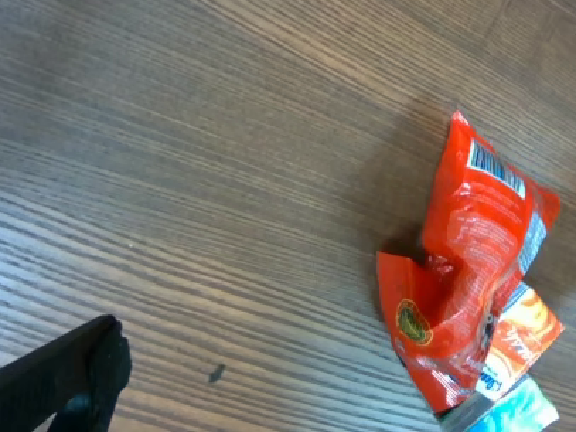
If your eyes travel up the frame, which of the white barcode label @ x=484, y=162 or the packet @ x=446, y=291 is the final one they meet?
the white barcode label

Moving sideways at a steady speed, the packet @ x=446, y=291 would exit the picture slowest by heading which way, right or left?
left

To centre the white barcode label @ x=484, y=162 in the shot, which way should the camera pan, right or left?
right

